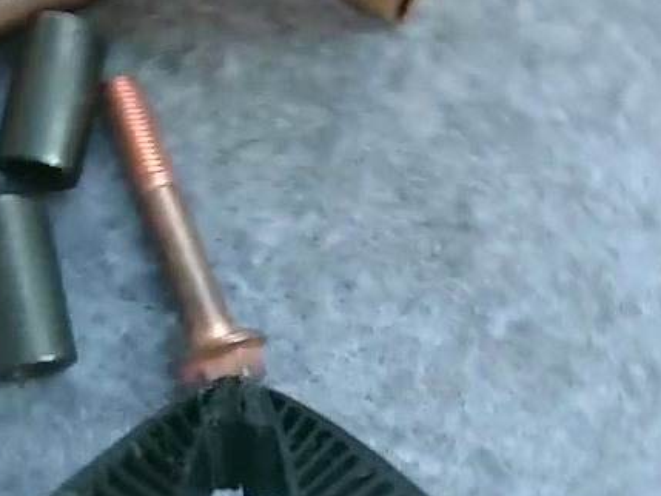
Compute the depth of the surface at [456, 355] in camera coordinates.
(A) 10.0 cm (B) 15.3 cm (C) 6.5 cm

B

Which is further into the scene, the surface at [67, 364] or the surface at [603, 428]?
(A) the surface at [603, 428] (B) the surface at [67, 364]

A

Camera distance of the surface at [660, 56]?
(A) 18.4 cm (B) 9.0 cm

A

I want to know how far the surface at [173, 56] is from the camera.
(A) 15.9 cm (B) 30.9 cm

A

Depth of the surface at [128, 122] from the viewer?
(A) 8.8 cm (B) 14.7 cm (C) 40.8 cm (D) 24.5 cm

B

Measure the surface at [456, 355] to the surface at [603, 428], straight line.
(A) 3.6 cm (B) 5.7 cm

A

